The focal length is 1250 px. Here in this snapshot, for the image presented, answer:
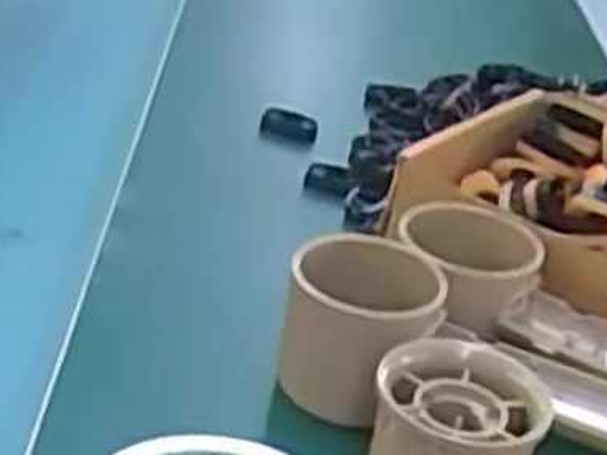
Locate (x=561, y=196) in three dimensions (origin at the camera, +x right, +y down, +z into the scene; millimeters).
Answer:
(118, -14, 578)

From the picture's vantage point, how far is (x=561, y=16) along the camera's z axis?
1024mm

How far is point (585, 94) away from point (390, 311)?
23.7 cm

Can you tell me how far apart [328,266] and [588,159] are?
0.654 feet

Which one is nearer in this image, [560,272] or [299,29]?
[560,272]

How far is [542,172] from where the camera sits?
1.945ft

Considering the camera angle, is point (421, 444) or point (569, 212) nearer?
point (421, 444)

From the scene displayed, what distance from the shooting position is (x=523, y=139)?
595 mm

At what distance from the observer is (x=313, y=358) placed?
17.91 inches

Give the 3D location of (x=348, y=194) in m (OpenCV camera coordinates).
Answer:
(0.022, -0.016, 0.615)

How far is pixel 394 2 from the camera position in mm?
1205

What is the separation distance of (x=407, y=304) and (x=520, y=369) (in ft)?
0.177

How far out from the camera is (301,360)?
0.460 metres

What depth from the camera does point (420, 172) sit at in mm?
539

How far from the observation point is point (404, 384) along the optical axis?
0.416 metres

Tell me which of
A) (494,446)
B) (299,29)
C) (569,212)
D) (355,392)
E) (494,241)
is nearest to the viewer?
(494,446)

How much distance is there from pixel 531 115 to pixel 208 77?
1.407 feet

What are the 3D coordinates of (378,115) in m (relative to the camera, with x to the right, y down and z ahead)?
(0.042, -0.063, 0.706)

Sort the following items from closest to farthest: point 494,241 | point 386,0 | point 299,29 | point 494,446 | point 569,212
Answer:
point 494,446
point 494,241
point 569,212
point 386,0
point 299,29

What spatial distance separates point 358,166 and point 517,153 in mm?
80

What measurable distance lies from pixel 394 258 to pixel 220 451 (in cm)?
10.7

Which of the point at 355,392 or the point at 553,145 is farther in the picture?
the point at 553,145

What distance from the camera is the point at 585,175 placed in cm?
58.3
